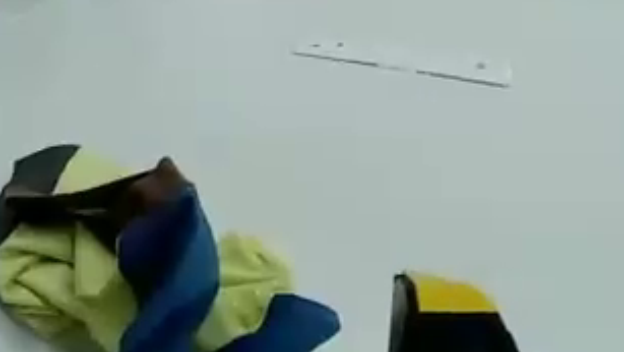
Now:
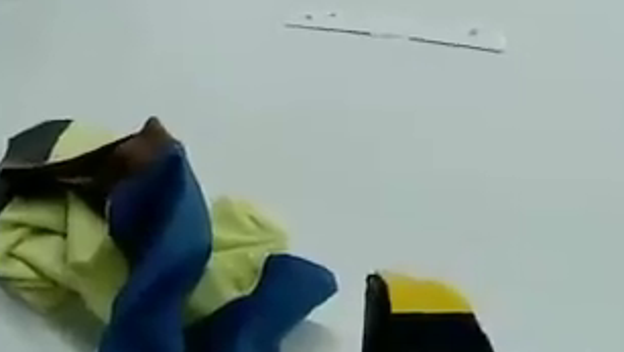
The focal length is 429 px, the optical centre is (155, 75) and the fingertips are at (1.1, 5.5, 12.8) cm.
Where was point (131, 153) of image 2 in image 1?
[144, 191]
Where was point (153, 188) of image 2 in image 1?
[166, 228]
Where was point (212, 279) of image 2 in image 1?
[219, 316]
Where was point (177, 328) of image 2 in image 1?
out of view
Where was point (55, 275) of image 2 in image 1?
[62, 304]
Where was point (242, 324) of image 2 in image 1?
out of view
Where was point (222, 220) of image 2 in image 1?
[230, 257]
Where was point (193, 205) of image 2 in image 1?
[203, 245]
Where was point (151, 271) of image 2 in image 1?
[162, 309]
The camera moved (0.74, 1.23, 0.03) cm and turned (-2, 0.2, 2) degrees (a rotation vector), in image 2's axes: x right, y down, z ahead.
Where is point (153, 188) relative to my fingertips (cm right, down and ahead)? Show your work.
Same point in image 1: (166, 228)
Lens distortion: too large to triangulate
Depth ≈ 18.9 cm
Right of the camera = (x - centre x) · depth / focal length = (153 - 155) · 18.9 / 429 = -0.1 cm
Down from the camera = (y - centre y) · depth / focal length = (188 - 75) · 18.9 / 429 = 5.0 cm
From the fingertips = (right, down, depth) - fingertips = (-0.1, 5.0, 18.9) - (1.1, 5.5, 12.8) = (-1.2, -0.5, 6.1) cm
Would closing now pinch that exact spot? no
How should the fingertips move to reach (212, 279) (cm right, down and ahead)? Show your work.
Same point in image 1: (219, 316)
Lens distortion: too large to triangulate
Depth ≈ 19.7 cm
Right of the camera ≈ 2.9 cm
Down from the camera ≈ 10.2 cm
From the fingertips = (right, down, depth) - fingertips = (2.9, 10.2, 19.7) - (1.1, 5.5, 12.8) = (1.8, 4.7, 6.9) cm
Would closing now pinch that exact spot? no
